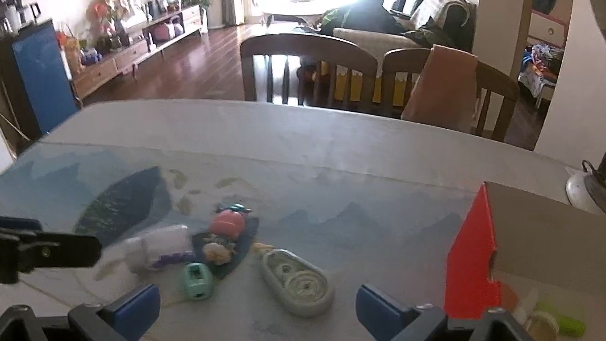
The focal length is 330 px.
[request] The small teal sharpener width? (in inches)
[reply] 1.2
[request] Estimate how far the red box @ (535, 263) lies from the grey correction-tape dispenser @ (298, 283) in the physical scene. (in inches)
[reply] 10.4
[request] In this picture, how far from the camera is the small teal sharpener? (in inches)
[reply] 11.8
